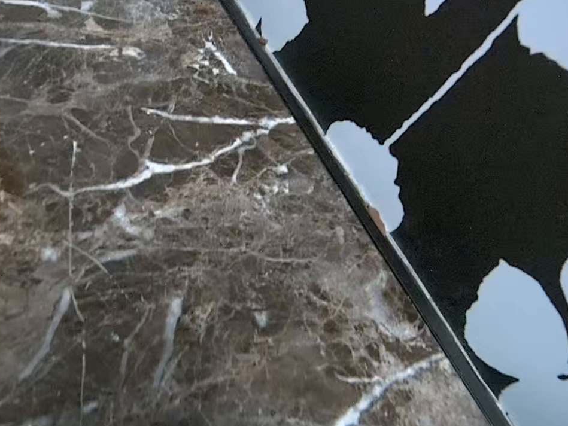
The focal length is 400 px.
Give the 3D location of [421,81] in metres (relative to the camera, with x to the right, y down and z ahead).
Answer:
(0.095, -0.090, 0.330)

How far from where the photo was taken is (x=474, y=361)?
33.2 centimetres

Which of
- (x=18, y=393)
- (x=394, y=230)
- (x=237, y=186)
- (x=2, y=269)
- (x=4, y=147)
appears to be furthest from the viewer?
(x=394, y=230)

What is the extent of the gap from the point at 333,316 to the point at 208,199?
0.095 meters

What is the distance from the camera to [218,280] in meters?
0.215

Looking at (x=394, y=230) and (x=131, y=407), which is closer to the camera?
(x=131, y=407)

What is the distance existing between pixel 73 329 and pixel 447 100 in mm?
282

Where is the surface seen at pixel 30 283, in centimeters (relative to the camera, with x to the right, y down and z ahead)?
(-11.7, 3.1, 16.5)

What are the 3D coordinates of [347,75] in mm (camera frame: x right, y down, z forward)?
(51, -113, 381)

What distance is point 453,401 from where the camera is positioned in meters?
0.244

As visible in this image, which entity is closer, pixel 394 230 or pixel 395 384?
pixel 395 384

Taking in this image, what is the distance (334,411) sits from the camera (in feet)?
0.678

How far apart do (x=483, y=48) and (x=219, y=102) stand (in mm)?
171

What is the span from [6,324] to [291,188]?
7.35 inches

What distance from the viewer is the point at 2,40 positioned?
0.234 m

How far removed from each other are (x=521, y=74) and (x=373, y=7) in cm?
12.2

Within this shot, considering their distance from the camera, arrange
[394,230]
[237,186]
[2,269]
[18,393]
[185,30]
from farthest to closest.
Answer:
[394,230] > [185,30] > [237,186] > [2,269] > [18,393]

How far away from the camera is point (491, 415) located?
0.285 m

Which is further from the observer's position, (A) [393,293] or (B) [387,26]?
(B) [387,26]

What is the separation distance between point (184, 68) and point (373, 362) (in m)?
0.226

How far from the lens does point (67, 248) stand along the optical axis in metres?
0.183

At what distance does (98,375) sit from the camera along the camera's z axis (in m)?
0.160

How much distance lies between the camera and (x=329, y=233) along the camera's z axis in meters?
0.272
